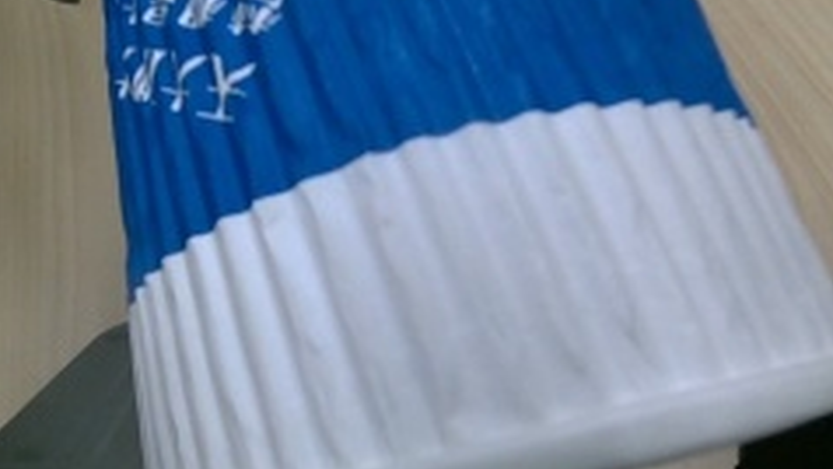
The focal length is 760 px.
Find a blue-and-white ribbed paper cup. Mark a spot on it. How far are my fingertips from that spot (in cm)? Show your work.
Where the fingertips would meet: pixel (461, 351), depth ≈ 11.2 cm
Blue-and-white ribbed paper cup: pixel (481, 295), depth ≈ 5.3 cm
Forward = object depth − fingertip depth = 5.3 − 11.2 = -5.9 cm
Right of the fingertips ≈ -0.3 cm
Down from the fingertips ≈ -0.7 cm
Total distance = √(forward² + right² + down²) = √((-5.9)² + (-0.3)² + (-0.7)²) = 5.9 cm
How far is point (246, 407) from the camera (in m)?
0.06
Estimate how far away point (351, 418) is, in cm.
5.3
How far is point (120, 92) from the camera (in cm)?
6.7
